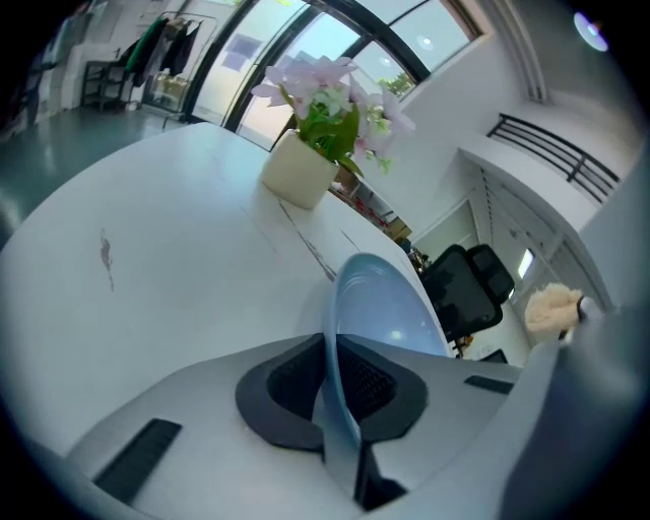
Prompt: Camera distance of point (206, 184) in cm? Return JSON.
Response: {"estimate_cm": 12.3}

Prompt: For point (434, 198) and point (268, 238), whose distance to the camera is larger? Return JSON.
Response: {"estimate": "point (434, 198)"}

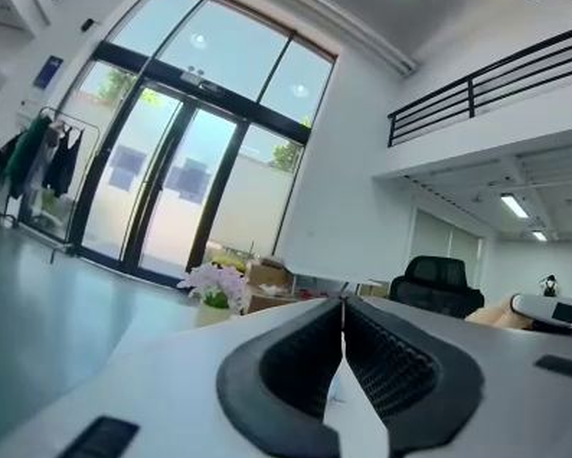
Prompt: Camera distance of point (222, 91) in cm? Return JSON.
Response: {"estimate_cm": 267.6}

Prompt: For point (473, 277) and point (383, 179), whose distance to the camera is larger? Return JSON.
Response: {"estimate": "point (473, 277)"}

